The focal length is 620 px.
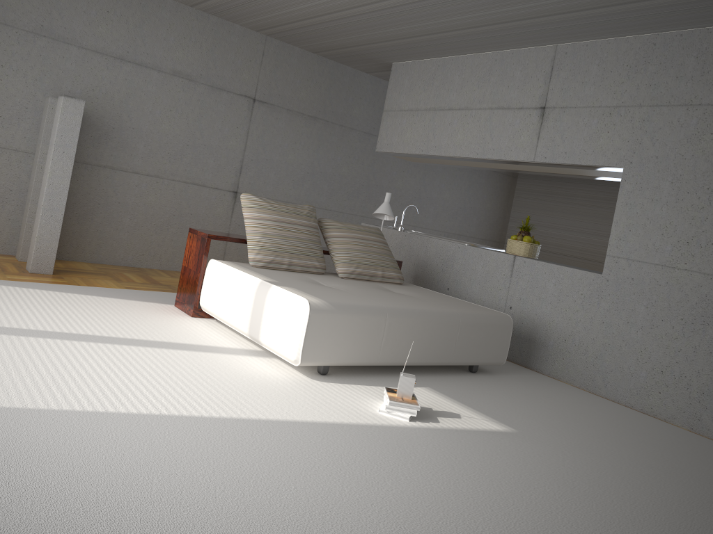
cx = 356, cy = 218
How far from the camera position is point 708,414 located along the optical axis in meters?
4.55

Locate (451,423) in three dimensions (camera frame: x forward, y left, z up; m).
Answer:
(3.69, -0.57, -1.24)

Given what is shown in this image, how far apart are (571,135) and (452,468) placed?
3.79 metres

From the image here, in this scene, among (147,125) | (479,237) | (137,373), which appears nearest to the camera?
(137,373)

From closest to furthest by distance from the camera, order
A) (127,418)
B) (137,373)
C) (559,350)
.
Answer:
(127,418)
(137,373)
(559,350)

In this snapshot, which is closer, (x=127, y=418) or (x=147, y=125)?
(x=127, y=418)

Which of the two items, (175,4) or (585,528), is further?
(175,4)

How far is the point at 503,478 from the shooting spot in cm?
300

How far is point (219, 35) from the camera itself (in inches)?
296

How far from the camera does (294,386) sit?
3.81 metres

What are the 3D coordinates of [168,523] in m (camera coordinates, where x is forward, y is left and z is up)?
(2.05, 0.63, -1.02)

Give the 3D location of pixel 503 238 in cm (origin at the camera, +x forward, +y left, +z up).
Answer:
(1126, -269, -38)

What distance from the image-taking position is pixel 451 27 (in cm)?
618

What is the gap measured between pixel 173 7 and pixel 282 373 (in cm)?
493

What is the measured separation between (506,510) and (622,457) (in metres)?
1.41

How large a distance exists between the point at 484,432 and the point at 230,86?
18.0 feet

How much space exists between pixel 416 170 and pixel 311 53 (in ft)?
8.39

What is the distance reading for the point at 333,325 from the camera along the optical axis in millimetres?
4083

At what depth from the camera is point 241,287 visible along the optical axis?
4648 millimetres

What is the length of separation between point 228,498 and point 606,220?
8.79 m

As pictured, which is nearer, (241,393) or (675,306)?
(241,393)

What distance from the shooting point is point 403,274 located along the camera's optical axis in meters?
7.31

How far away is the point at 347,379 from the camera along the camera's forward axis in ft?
13.8
